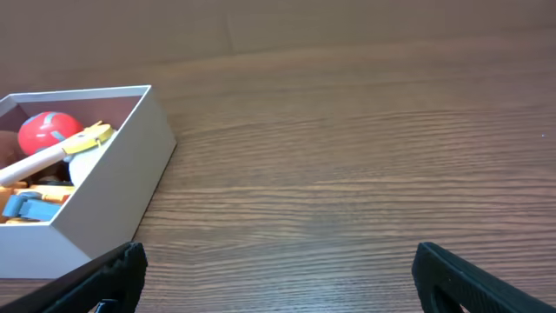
From the end effector fingertips to the red ball-shaped toy at <50, 126> it is 0.32m.
